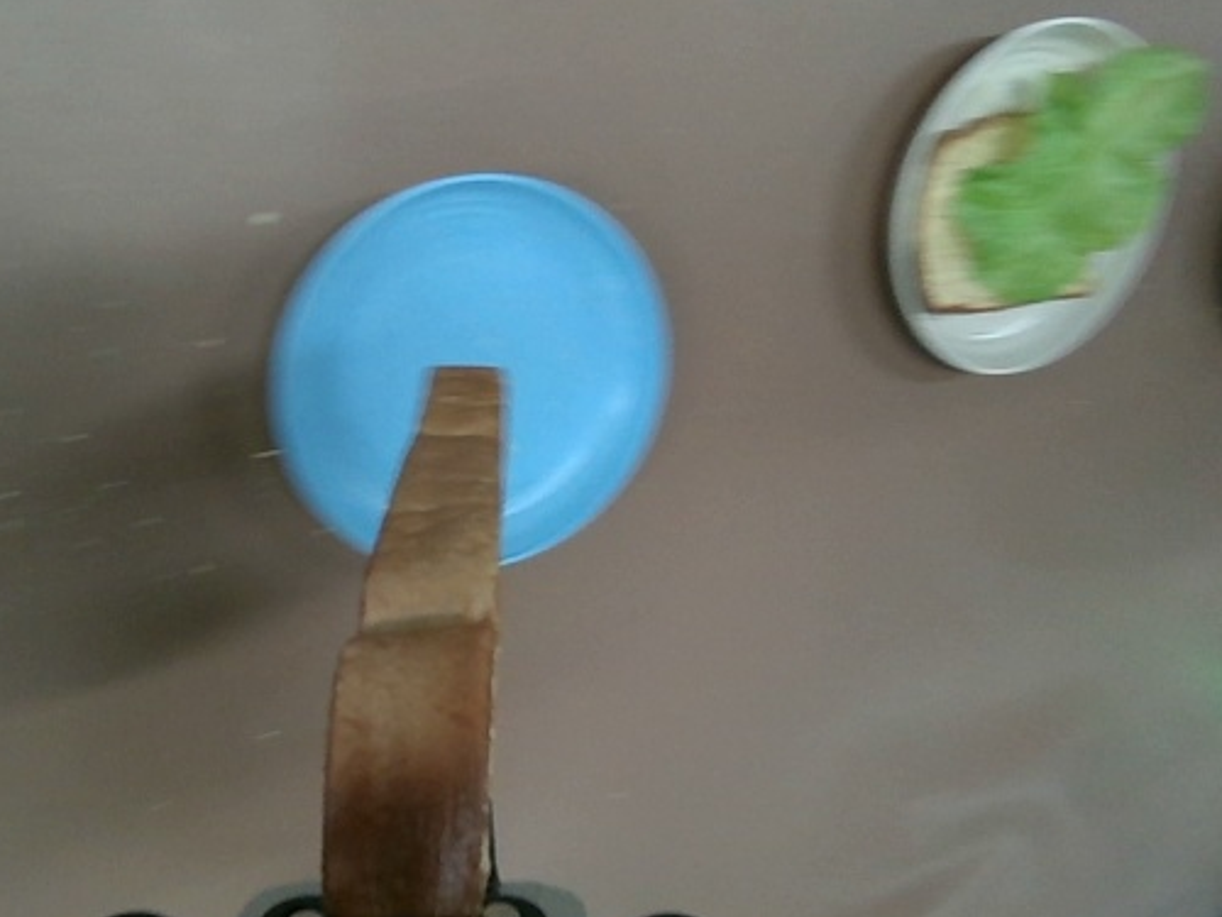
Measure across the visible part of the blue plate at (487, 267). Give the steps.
Real size ≈ 20.5 cm
Edges: (274, 348), (669, 381)
Apparent size = √((669 - 274)² + (381 - 348)²) = 396 px
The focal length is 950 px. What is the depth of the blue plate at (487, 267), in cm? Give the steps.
Distance = focal length · real size / apparent size = 950 · 20.5 / 396 = 49.2 cm
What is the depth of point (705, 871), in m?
0.679
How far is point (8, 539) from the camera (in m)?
0.434
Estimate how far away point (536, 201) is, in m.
0.450
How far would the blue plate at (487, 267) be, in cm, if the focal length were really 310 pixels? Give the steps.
Distance = focal length · real size / apparent size = 310 · 20.5 / 396 = 16.0 cm
